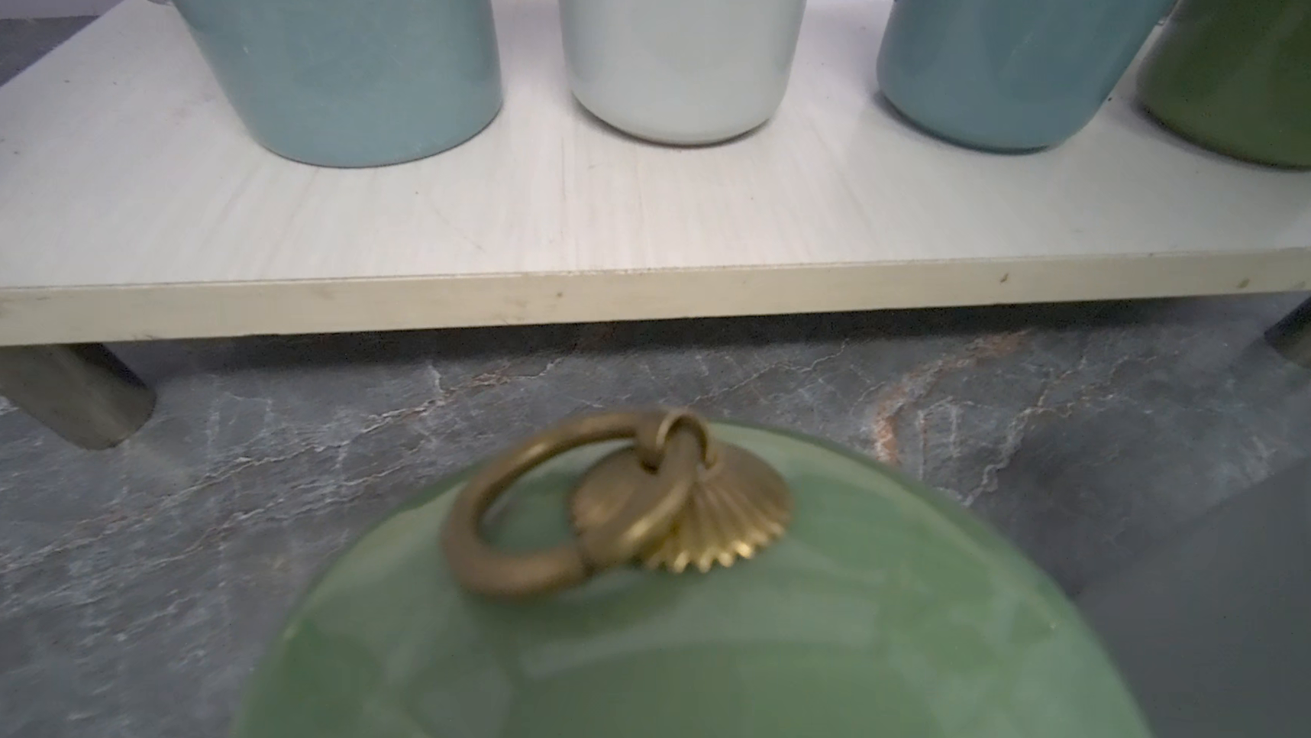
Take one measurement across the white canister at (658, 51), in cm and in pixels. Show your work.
True size ≈ 6.8 cm
Opposite edges: (564, 51), (794, 51)
Size in the image = 794 - 564 = 230 px
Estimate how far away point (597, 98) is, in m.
0.16
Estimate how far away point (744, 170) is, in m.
0.15
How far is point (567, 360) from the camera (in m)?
0.19
